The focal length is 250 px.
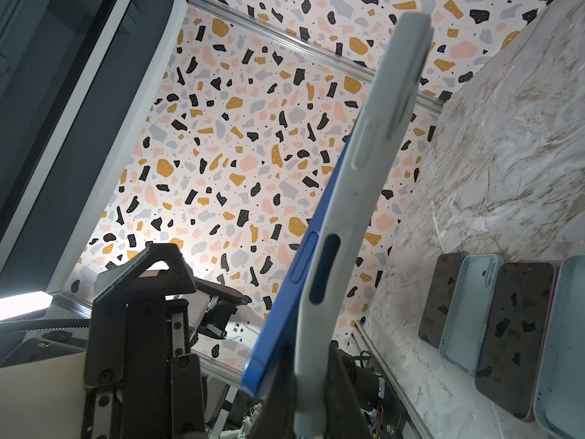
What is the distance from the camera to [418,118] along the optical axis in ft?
2.697

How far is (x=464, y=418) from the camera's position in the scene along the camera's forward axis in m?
0.280

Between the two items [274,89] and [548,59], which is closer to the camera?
[548,59]

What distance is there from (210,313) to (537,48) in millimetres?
778

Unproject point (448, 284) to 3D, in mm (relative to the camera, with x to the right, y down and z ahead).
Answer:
(258, 99, 387)

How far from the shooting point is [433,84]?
747 mm

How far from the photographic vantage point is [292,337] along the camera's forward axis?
0.292ft

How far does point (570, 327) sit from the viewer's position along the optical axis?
0.678 feet

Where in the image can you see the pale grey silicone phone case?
(347, 212)

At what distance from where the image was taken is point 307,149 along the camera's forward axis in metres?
0.856

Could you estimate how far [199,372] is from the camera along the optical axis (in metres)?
0.189

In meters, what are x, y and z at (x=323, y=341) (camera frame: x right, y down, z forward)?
(0.010, 0.036, 0.078)

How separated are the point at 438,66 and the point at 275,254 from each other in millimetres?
731

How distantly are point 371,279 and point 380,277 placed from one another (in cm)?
2.9

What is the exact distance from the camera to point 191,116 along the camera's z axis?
90.3cm

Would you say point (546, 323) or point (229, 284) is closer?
point (546, 323)

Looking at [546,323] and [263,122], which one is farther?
[263,122]

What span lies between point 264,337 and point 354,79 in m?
0.938
